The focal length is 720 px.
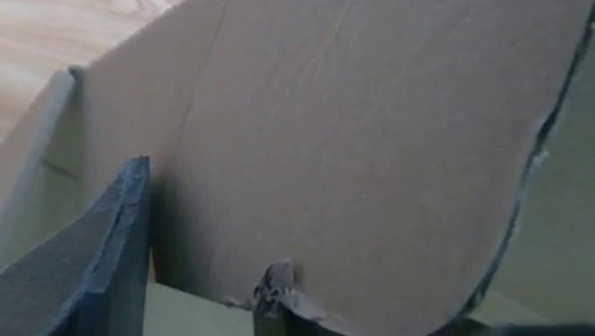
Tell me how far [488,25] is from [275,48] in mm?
49

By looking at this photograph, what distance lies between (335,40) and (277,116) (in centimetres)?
1.6

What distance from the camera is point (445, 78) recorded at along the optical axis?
8.4 centimetres

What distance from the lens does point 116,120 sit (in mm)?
190

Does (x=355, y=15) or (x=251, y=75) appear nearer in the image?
(x=355, y=15)

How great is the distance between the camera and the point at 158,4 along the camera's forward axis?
309mm

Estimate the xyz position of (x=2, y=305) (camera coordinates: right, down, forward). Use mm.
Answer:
(-31, 15, 74)

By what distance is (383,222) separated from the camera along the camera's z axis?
86mm

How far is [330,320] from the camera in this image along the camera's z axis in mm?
78

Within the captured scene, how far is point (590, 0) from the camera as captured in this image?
0.231 ft

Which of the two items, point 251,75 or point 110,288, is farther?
point 251,75

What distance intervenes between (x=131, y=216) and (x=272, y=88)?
0.03 metres

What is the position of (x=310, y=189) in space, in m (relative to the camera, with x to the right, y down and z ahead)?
(0.001, 0.003, 0.101)

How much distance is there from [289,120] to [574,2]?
0.05 metres

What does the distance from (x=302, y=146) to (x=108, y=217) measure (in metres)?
0.03

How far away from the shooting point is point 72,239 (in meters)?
0.10

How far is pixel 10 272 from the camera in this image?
8.8 centimetres

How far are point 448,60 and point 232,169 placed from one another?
4.9 centimetres

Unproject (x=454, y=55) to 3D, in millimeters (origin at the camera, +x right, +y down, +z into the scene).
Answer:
(18, -13, 84)

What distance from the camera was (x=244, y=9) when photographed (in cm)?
13.8
